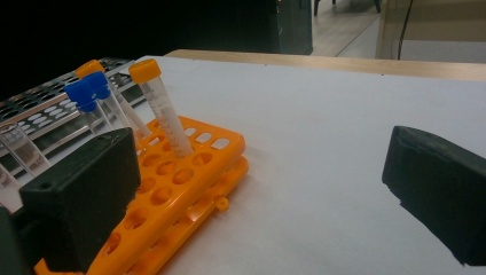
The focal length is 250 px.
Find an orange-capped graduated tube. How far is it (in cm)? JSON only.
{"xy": [143, 71], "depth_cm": 17.4}
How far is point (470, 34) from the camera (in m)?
1.138
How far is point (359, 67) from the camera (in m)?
0.432
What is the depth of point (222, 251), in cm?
19.2
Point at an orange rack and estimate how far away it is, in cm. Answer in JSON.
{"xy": [188, 183], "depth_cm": 18.9}
